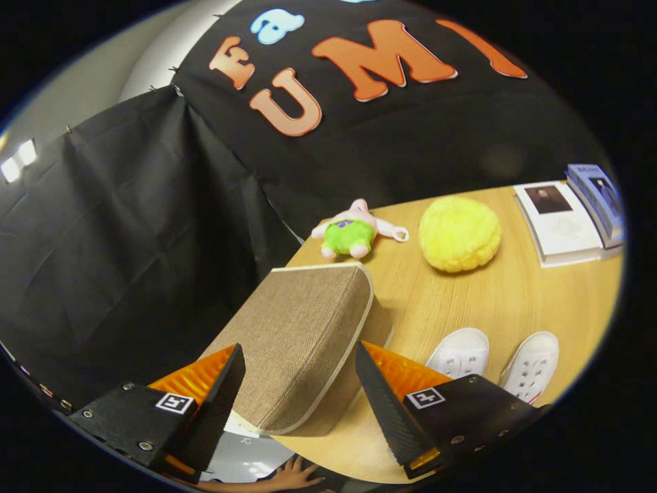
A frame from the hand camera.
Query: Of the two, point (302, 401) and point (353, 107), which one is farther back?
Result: Point (353, 107).
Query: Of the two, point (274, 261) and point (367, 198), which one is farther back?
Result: Point (274, 261).
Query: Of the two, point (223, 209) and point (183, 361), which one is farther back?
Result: Point (223, 209).
